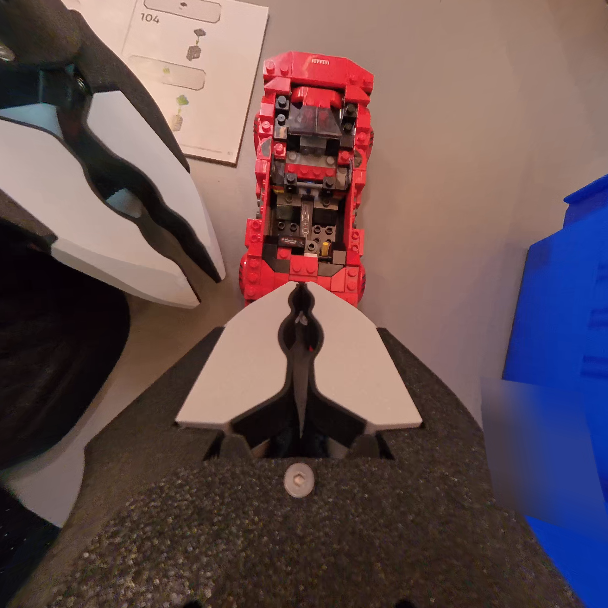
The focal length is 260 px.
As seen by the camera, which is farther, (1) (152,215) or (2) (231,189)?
(2) (231,189)

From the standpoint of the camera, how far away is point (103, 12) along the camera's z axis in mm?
181

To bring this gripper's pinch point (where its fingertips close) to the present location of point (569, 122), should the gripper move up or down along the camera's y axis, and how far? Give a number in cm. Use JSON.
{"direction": "up", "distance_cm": 13.2}

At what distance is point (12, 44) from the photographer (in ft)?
0.287

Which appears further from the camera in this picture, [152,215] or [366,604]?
[152,215]

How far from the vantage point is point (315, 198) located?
164mm

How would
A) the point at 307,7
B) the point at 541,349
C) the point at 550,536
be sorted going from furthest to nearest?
the point at 307,7 → the point at 541,349 → the point at 550,536

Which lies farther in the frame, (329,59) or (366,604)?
(329,59)

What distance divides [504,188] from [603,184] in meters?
0.055

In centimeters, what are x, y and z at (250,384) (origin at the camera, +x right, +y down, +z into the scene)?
(-1.5, 2.3, 7.4)

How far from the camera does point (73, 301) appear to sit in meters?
0.141

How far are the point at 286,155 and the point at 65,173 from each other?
108 mm

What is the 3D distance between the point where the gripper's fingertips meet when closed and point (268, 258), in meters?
0.025

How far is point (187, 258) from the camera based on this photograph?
0.544ft

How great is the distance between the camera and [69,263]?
97mm

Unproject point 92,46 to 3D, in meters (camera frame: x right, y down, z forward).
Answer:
(-0.091, -0.110, 0.109)

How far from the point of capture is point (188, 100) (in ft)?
0.583

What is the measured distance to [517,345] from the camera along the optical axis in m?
0.164

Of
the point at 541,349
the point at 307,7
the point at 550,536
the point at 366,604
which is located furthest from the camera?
the point at 307,7

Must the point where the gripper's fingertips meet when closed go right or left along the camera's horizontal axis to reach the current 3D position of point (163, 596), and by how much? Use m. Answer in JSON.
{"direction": "left", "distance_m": 0.019}

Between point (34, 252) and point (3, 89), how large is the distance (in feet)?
0.265

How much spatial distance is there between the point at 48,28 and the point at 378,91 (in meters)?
0.186

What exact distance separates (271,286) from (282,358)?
6.7 centimetres

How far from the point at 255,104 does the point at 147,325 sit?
169 mm

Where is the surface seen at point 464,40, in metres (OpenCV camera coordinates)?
(0.125, -0.206, 0.199)

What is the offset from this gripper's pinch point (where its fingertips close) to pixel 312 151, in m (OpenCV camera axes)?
(0.007, -0.086, 0.014)

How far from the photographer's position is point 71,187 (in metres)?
0.094
